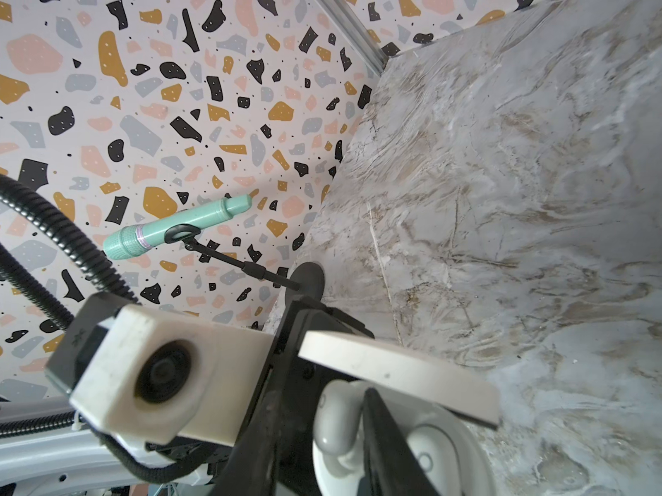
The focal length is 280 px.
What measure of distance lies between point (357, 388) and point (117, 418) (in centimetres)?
7.5

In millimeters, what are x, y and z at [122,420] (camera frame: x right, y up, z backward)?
(-58, -45, -75)

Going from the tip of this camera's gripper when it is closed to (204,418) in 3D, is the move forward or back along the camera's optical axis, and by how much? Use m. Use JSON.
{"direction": "forward", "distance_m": 0.023}

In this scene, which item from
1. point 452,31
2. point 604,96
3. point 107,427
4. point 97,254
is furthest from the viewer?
point 452,31

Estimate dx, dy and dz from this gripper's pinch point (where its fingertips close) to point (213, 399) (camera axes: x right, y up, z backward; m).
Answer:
(-0.048, -0.013, -0.026)

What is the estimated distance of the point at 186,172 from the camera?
56.9cm

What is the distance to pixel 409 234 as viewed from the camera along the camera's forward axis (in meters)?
0.45

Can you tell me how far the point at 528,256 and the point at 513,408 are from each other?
0.15m

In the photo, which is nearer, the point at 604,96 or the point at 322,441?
the point at 322,441

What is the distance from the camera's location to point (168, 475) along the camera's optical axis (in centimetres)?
16.3

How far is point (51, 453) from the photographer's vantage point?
0.22m

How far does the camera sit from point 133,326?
83mm

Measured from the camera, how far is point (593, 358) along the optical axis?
0.839 feet

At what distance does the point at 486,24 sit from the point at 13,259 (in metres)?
0.70

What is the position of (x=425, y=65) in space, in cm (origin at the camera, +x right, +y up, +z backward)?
(19.5, 35.3, -57.2)

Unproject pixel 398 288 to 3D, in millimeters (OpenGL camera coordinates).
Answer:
(104, -58, -432)

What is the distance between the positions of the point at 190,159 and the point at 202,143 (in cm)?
4.1

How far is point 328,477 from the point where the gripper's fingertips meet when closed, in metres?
0.02

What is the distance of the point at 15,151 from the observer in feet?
1.41

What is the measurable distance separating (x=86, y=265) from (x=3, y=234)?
1.783 feet

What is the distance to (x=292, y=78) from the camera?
634 millimetres

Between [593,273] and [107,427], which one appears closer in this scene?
[107,427]

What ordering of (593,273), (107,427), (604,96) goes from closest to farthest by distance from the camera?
(107,427) < (593,273) < (604,96)

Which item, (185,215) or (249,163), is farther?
(249,163)

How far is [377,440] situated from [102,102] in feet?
2.11

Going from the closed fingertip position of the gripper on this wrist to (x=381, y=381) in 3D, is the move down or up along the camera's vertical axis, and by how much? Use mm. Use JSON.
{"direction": "up", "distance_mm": 19}

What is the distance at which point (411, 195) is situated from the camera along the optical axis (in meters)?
0.48
